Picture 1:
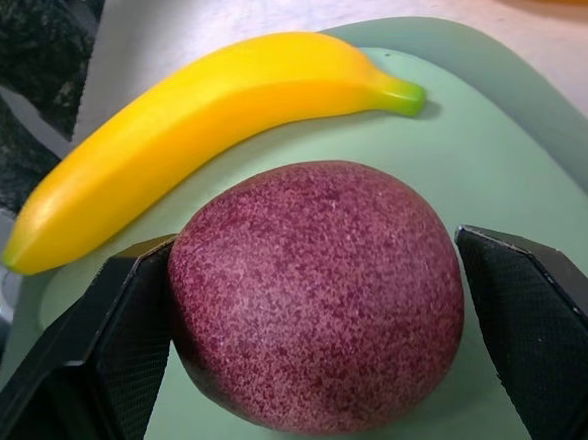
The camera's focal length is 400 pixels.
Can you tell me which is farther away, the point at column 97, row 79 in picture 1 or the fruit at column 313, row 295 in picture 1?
the point at column 97, row 79 in picture 1
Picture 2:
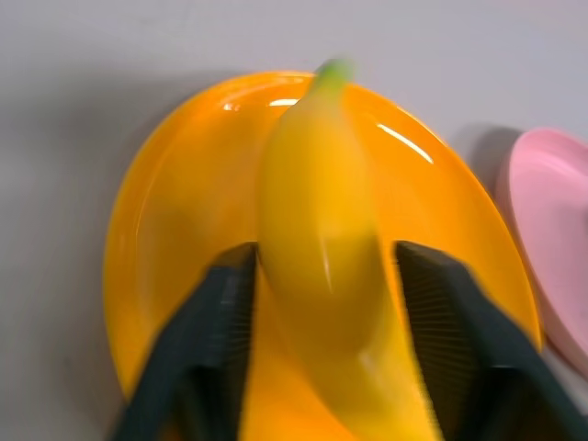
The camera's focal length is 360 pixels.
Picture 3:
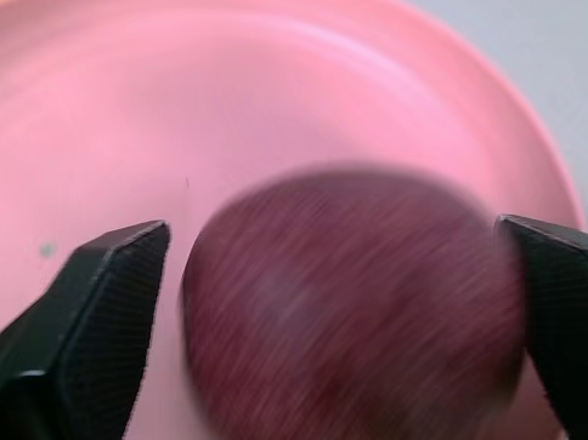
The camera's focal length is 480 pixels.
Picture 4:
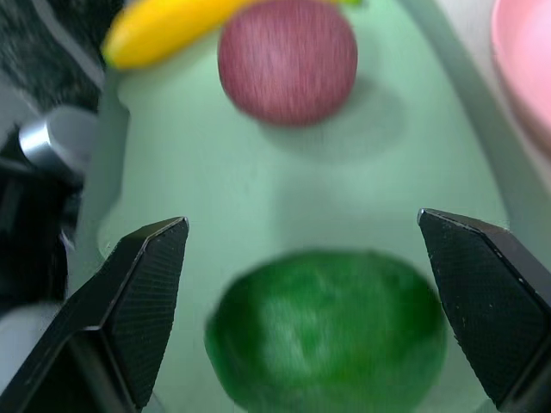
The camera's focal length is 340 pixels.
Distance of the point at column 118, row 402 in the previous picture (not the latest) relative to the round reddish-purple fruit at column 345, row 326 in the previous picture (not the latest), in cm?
3.6 cm
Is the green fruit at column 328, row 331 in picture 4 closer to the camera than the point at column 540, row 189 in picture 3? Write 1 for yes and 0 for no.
1
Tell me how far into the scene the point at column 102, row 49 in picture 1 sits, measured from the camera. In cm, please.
27.4 cm
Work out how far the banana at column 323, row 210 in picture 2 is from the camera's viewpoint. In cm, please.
9.5 cm
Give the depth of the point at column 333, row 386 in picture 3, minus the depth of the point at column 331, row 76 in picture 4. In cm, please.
-6.7 cm
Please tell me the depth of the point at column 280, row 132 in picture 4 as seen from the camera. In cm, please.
17.6 cm
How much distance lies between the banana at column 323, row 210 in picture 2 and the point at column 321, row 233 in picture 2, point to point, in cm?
0.6 cm
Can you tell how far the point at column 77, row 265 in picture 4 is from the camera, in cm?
16.2 cm
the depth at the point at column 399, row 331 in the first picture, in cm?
6.7 cm
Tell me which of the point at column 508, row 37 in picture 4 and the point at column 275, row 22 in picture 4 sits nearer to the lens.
the point at column 275, row 22 in picture 4
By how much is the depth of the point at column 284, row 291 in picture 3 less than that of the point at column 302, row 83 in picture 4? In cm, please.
6.2 cm
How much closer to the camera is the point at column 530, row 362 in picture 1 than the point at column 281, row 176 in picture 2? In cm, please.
2.9 cm
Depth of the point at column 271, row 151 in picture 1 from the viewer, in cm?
15.9 cm
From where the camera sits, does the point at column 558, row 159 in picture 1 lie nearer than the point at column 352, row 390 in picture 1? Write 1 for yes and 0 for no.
0
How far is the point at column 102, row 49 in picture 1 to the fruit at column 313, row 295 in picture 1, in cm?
28.3 cm
